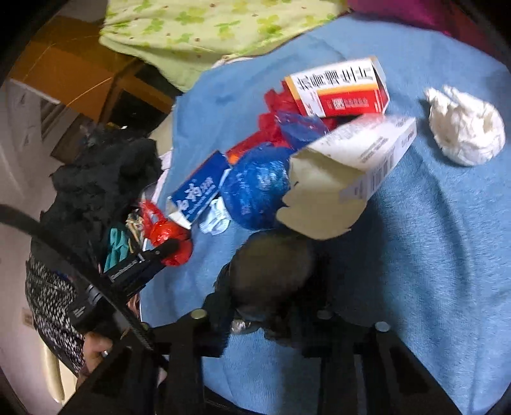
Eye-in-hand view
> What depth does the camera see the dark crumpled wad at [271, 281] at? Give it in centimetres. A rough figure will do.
Approximately 9 centimetres
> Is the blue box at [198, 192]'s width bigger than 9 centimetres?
No
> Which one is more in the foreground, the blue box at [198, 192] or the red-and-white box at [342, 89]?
The red-and-white box
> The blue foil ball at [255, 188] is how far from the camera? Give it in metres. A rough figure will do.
Approximately 0.11 metres
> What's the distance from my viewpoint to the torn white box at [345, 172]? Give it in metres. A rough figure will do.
Approximately 0.07 metres
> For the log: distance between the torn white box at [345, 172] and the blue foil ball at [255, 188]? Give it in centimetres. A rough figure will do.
Approximately 6 centimetres
